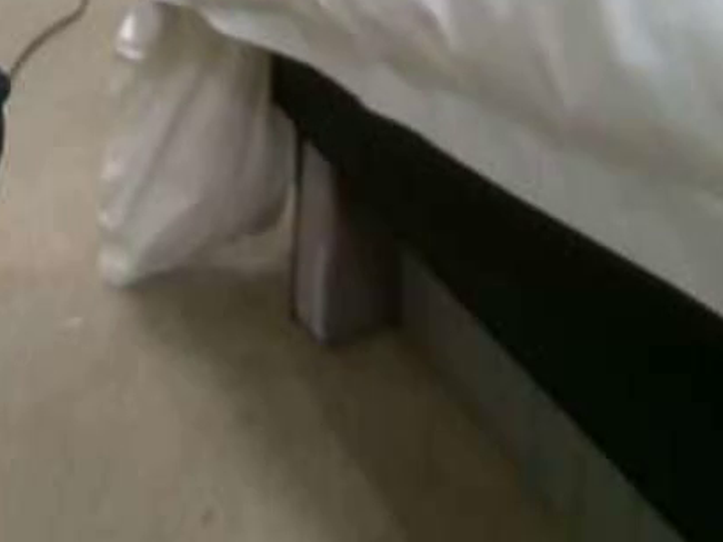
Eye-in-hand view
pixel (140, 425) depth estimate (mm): 777
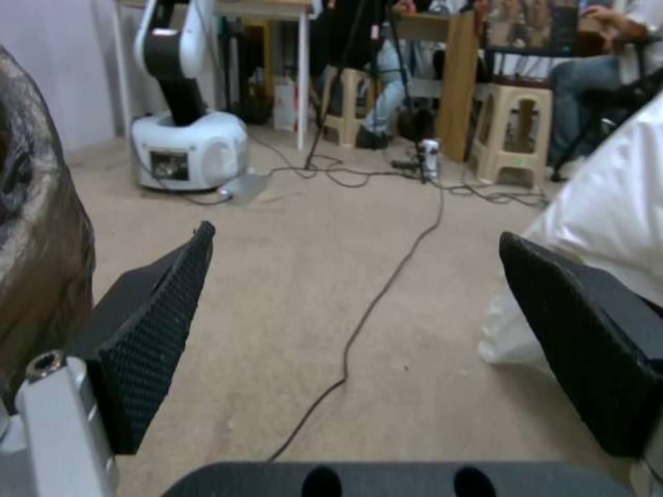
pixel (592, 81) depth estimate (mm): 1737
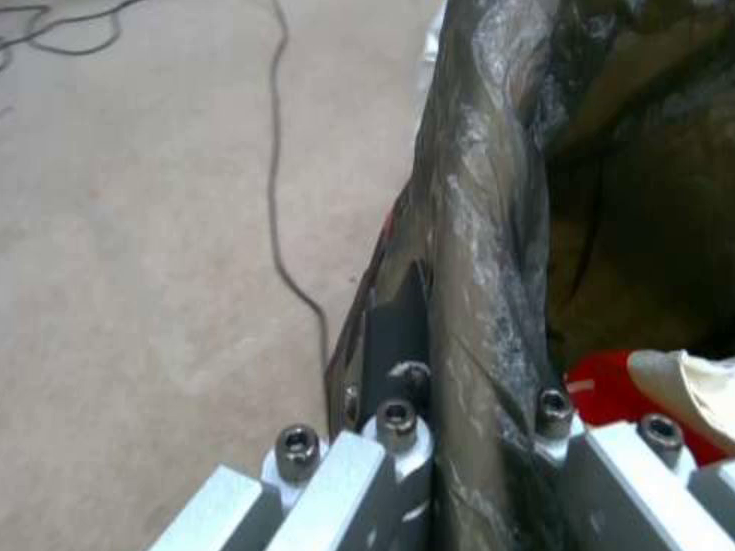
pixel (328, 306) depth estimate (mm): 755
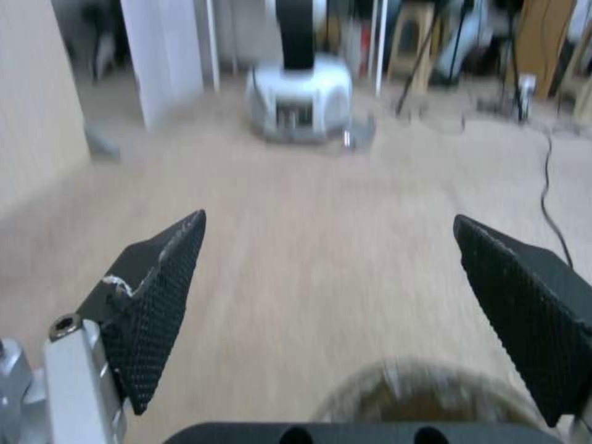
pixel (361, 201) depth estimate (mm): 1043
